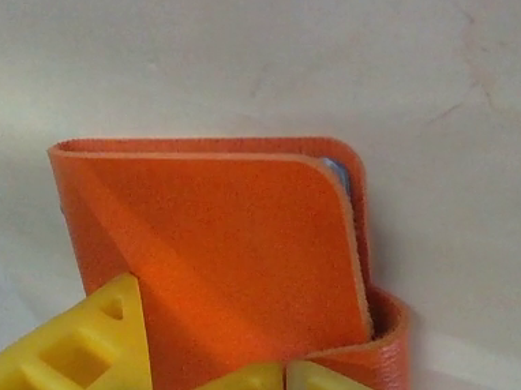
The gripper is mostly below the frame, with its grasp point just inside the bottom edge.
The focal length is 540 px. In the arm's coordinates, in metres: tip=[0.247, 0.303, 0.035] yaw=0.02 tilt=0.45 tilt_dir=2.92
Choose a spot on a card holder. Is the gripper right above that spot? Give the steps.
Card holder: at (225, 258)
Where the gripper would land: (312, 347)
Offset right in the picture: about -0.019 m
Offset up in the picture: about 0.016 m
Picture right, in the arm's axes = (cos(yaw), sin(yaw)) = (cos(0.02), sin(0.02)) = (1.000, 0.020)
Picture up, in the arm's axes = (-sin(yaw), cos(yaw)) = (-0.020, 1.000)
Move = offset right * picture right + offset up * picture up = -0.019 * (1.000, 0.020) + 0.016 * (-0.020, 1.000) = (-0.019, 0.016) m
New position = tip + move = (0.247, 0.303) + (-0.019, 0.016) = (0.228, 0.319) m
Distance to move = sqrt((-0.019)^2 + 0.016^2) = 0.025 m
Lined up (within 0.02 m)? 0.025 >= 0.02, so no
